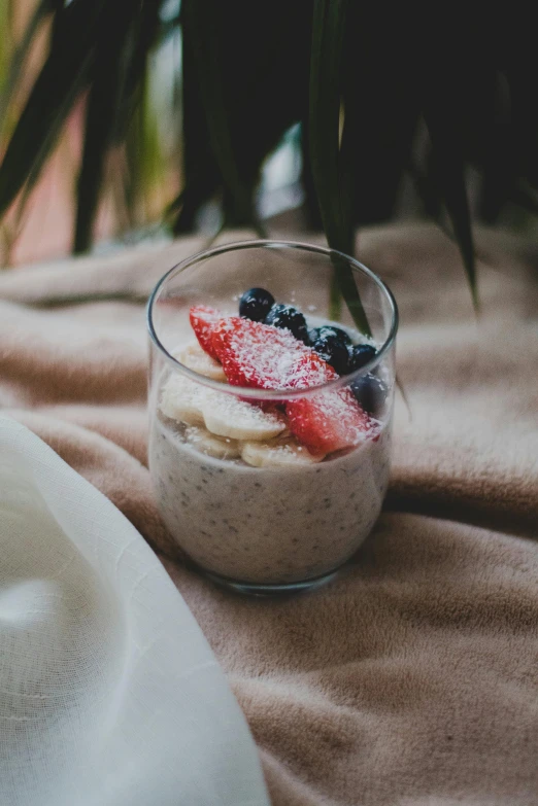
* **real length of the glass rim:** 8 centimeters
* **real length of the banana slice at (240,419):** 3 centimeters
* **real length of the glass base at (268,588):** 5 centimeters
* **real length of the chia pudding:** 7 centimeters
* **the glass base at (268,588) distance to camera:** 47 centimeters
